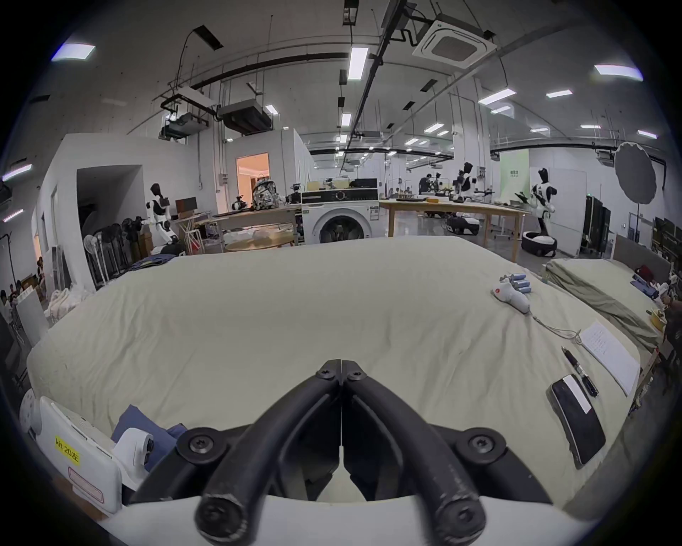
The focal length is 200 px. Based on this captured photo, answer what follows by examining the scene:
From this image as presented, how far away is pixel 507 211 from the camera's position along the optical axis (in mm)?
1498

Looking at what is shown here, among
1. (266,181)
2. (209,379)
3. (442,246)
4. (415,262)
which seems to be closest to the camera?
(209,379)

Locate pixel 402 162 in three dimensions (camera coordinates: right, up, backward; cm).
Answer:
(243.4, 434.8, -692.8)

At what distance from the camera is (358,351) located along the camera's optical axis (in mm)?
333

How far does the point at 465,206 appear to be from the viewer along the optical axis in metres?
1.50

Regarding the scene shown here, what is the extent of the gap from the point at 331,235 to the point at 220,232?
109.7 centimetres

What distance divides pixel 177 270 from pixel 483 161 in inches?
298.31

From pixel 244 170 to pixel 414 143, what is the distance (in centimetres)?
647.0

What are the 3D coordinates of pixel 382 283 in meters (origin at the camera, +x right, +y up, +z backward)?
(0.117, -0.028, -0.566)

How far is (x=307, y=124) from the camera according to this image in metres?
6.77

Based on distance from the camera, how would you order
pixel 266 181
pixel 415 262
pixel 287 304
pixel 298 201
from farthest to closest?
pixel 298 201
pixel 266 181
pixel 415 262
pixel 287 304

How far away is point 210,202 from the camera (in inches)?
197.76

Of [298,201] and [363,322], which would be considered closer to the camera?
[363,322]

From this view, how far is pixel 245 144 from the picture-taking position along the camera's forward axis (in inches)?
203.75

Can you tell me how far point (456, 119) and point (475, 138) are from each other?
921 mm

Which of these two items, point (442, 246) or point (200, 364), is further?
point (442, 246)

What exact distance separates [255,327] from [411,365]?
319 millimetres

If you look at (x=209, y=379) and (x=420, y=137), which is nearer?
(x=209, y=379)

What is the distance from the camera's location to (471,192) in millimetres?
3413

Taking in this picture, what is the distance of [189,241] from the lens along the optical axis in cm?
349.9

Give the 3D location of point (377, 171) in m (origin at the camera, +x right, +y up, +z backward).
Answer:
(1.434, 4.045, -7.286)

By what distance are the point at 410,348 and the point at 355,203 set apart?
1.30 meters

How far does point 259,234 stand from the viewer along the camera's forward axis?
1.96 meters
